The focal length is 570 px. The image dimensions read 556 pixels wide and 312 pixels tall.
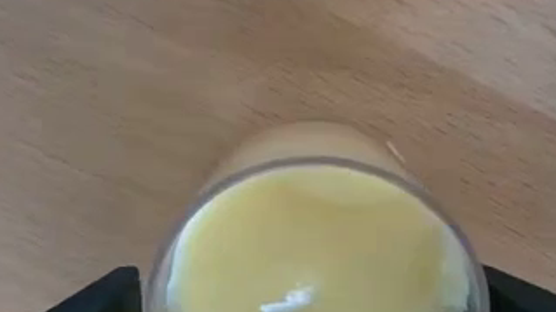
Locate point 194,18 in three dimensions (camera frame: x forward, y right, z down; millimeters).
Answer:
(126, -18, -30)

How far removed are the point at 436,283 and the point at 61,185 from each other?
88mm

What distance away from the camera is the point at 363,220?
9.6cm

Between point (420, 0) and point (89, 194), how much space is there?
0.283 feet

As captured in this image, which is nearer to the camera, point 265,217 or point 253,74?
point 265,217

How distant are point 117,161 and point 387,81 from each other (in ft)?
0.210

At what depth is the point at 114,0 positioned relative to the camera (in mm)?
126

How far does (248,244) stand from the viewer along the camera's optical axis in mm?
97

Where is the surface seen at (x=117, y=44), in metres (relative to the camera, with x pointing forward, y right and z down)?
(0.127, -0.036, -0.025)

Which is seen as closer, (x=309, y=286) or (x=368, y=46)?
(x=309, y=286)

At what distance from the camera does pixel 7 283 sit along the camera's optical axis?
0.139 m

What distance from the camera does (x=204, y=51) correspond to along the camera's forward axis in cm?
12.7

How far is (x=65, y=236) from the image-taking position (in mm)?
136

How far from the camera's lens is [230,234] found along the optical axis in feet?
0.317

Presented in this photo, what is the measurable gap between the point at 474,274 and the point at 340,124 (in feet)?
0.148

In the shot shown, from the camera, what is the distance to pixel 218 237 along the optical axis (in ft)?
0.318

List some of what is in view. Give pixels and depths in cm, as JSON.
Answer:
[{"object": "yellow candle holder", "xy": [314, 286], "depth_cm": 9.7}]
